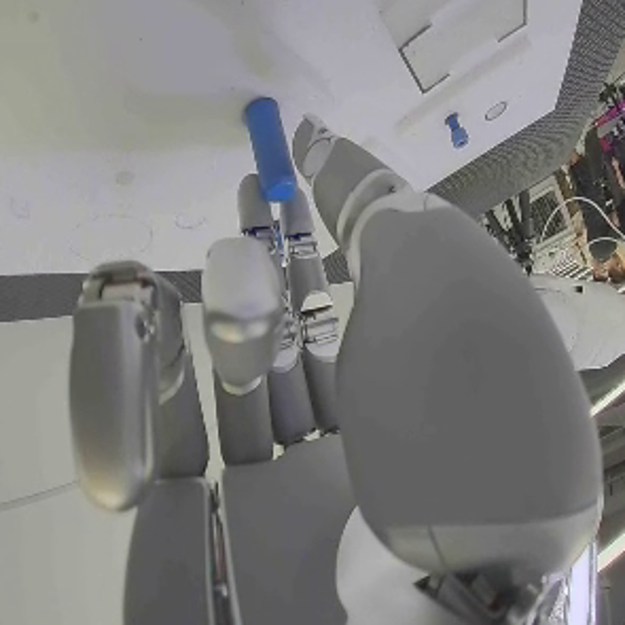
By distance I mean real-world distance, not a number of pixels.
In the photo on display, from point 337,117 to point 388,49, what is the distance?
4.8 centimetres

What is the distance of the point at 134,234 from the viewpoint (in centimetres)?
19.3

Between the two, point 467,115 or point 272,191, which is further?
point 467,115

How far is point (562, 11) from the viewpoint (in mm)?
90

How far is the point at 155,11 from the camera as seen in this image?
7.1cm

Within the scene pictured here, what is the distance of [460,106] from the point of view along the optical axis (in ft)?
0.553

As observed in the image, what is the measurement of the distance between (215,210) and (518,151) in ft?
1.264

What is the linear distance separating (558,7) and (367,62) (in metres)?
0.136

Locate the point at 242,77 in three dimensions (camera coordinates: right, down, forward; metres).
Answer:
(-0.035, -0.083, 0.110)

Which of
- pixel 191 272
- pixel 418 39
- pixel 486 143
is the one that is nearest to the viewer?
pixel 418 39

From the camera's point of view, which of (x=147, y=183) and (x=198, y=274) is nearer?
(x=147, y=183)

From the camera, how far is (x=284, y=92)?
0.125 meters

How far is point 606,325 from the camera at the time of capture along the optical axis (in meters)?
0.248

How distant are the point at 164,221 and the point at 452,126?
0.221 metres

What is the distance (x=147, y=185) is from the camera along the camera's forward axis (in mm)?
151

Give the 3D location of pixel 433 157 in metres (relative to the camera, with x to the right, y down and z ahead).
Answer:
(0.113, -0.117, 0.237)

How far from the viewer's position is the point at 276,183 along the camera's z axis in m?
0.114

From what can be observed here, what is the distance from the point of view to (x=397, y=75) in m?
0.133

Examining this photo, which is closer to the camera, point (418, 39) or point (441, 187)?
point (418, 39)

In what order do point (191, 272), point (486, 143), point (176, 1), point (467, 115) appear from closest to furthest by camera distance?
point (176, 1) → point (467, 115) → point (486, 143) → point (191, 272)

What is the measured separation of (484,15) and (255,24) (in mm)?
103

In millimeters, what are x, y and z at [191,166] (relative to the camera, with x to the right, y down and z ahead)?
(-73, -65, 152)

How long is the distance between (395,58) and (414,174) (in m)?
0.142
